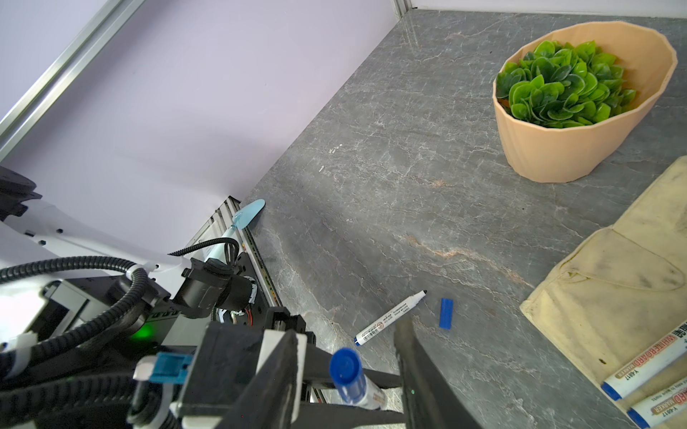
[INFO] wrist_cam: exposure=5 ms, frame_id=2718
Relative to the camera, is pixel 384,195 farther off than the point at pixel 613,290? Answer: Yep
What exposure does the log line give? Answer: 5 ms
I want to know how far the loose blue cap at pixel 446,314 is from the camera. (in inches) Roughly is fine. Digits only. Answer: 12
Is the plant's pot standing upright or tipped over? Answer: The pot is standing upright.
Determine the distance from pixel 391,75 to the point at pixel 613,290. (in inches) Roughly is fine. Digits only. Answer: 21
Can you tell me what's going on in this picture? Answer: A robot gripper reaches over a grey marbled surface that has markers, a small blue piece, a potted plant and a beige cloth item on it.
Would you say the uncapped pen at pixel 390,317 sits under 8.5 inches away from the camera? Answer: Nope
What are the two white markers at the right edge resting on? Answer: The beige cloth item
